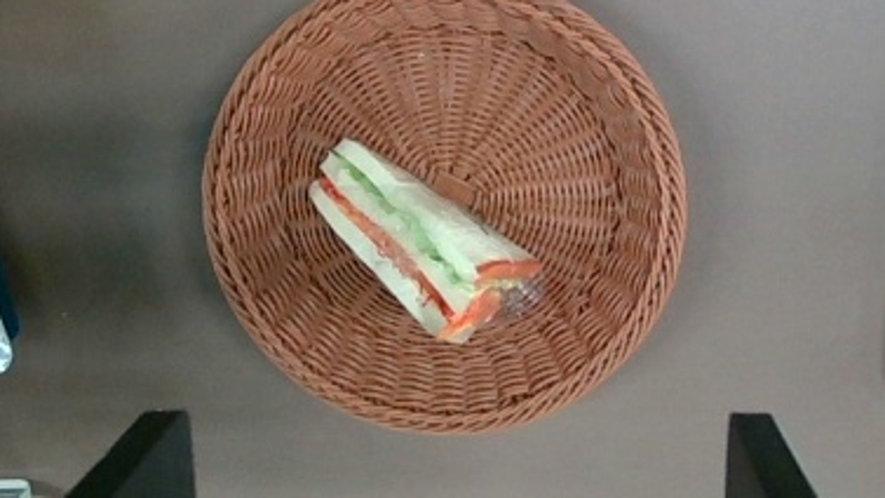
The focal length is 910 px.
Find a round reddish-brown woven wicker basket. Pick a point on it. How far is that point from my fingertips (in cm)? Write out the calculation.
Where the fingertips would meet: at (467, 426), depth ≈ 16.3 cm
Round reddish-brown woven wicker basket: at (477, 81), depth ≈ 57.6 cm
Forward = object depth − fingertip depth = 57.6 − 16.3 = 41.3 cm
Right of the fingertips ≈ -2.4 cm
Down from the fingertips ≈ -8.6 cm
Total distance = √(forward² + right² + down²) = √(41.3² + (-2.4)² + (-8.6)²) = 42.3 cm
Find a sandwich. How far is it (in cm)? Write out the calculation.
Location: (451, 268)
Edge pixels: (386, 287), (446, 200)
Size in the image = √((446 − 386)² + (287 − 200)²) = 106 px
True size ≈ 6.1 cm
Distance from the camera = focal length × true size ÷ size in the image = 910 × 6.1 ÷ 106 = 52.4 cm
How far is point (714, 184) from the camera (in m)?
0.605
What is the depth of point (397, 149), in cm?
58.6
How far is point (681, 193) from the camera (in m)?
0.547
